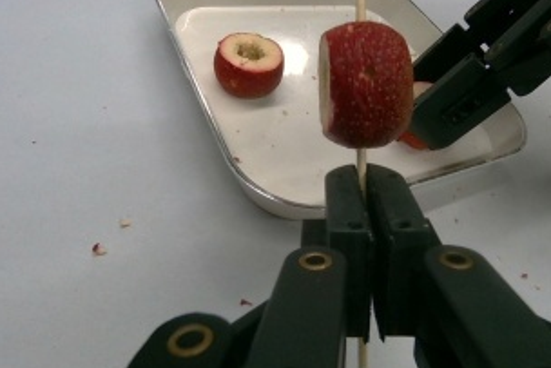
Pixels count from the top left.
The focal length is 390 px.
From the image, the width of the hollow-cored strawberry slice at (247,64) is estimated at 0.03 m.
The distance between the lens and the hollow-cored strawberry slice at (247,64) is 0.16 m.
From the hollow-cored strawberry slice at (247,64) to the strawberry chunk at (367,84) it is 0.09 m.
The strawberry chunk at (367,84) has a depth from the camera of 0.08 m.
